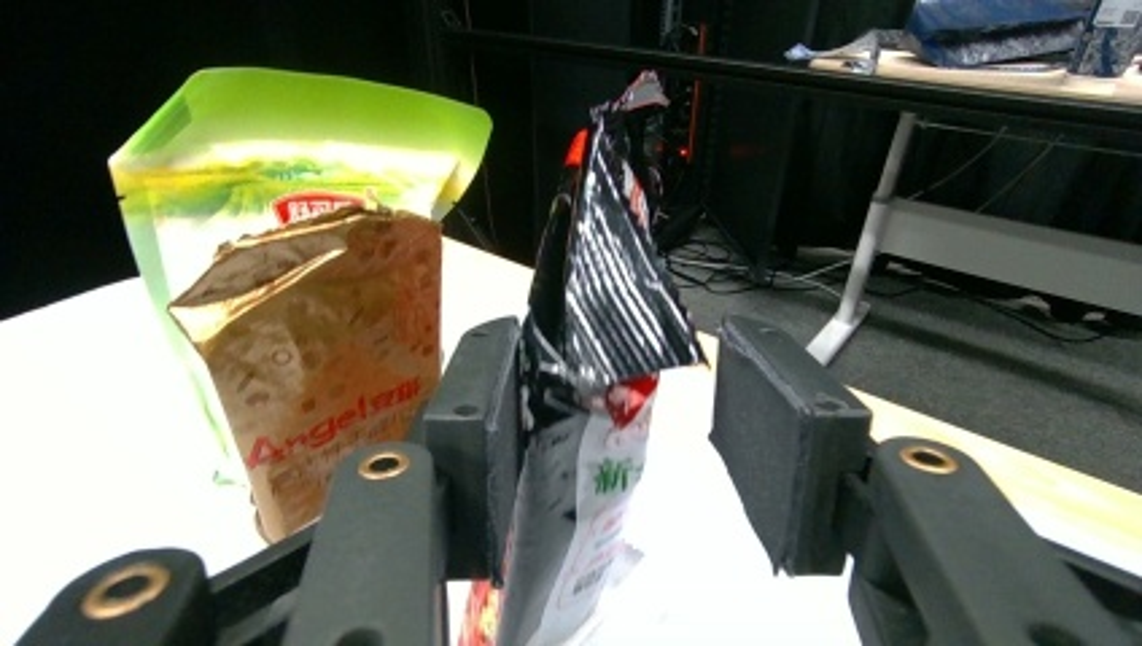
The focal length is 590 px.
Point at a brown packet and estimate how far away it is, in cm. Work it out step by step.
Pixel: (308, 316)
Edges: (225, 403), (436, 314)
Apparent size = sqrt((436 - 225)^2 + (403 - 314)^2) = 229 px
Physical size ≈ 7.4 cm
Distance = focal length * physical size / apparent size = 590 * 7.4 / 229 = 19.1 cm
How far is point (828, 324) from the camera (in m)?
1.60
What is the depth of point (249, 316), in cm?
16.9
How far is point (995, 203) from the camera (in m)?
1.56
